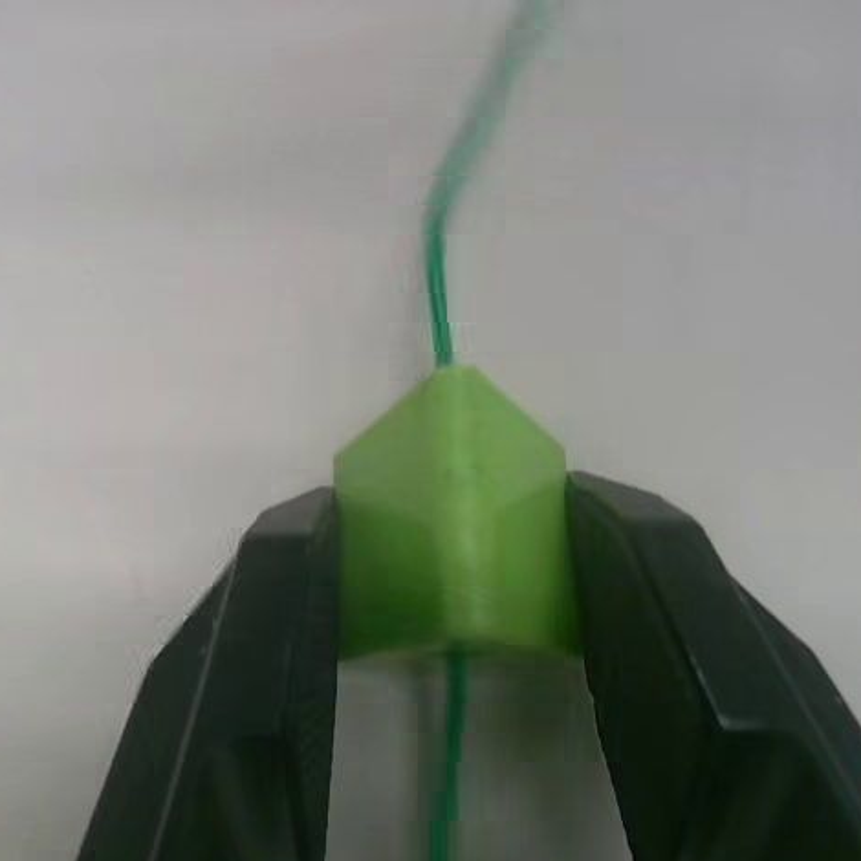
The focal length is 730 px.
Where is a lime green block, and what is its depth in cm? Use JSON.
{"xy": [451, 484], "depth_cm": 8.1}
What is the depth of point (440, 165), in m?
0.122
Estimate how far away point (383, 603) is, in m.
0.081
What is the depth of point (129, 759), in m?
0.058
